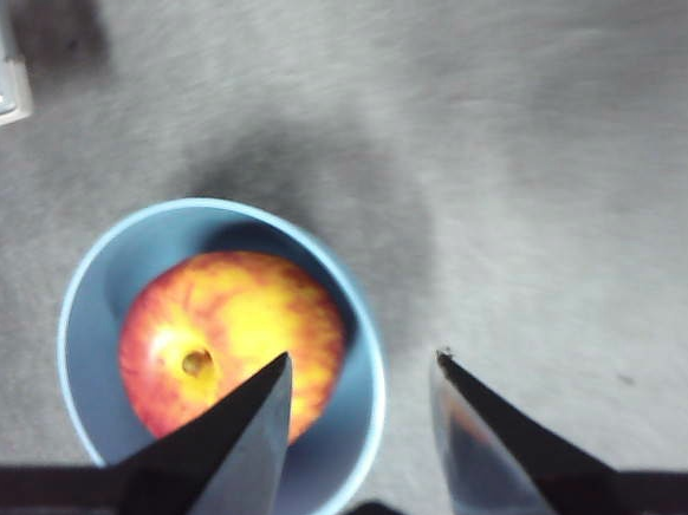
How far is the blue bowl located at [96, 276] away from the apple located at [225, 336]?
Close to 57 millimetres.
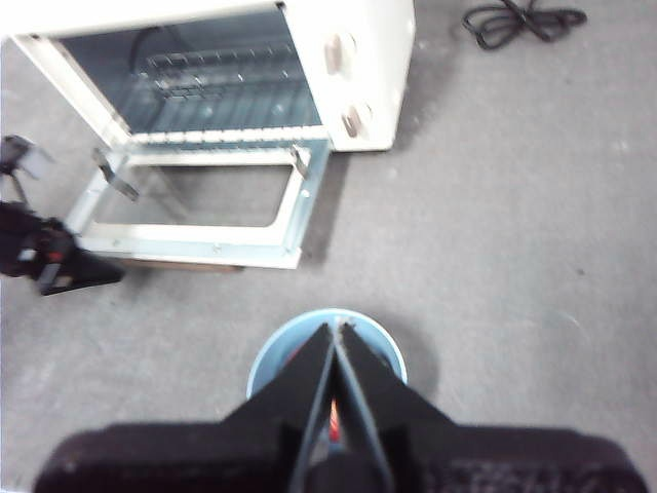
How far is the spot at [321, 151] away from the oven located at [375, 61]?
Close to 119 millimetres.
